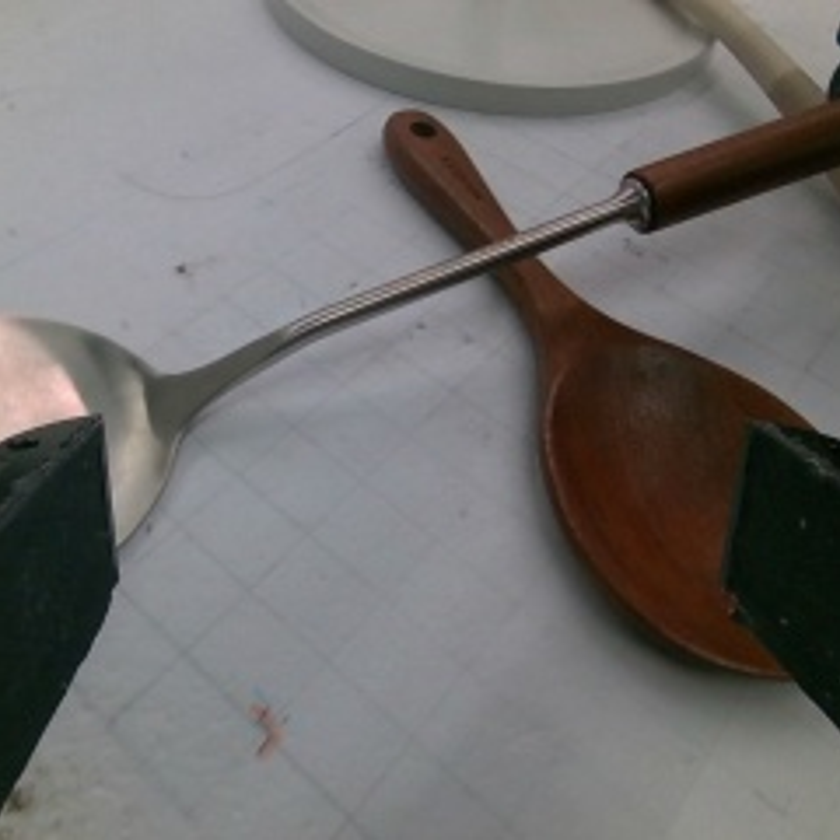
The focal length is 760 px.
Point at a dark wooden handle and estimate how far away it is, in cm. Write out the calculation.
Pixel: (824, 138)
Edges: (795, 117), (814, 173)
Size in the image = sqrt((814 - 795)^2 + (173 - 117)^2) = 59 px
Physical size ≈ 1.6 cm
Distance from the camera = focal length * physical size / size in the image = 760 * 1.6 / 59 = 20.6 cm
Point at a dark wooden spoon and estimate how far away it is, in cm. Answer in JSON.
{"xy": [649, 411], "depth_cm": 19.6}
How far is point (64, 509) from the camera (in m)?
0.087
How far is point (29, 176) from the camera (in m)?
0.256
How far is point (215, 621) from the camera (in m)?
0.169
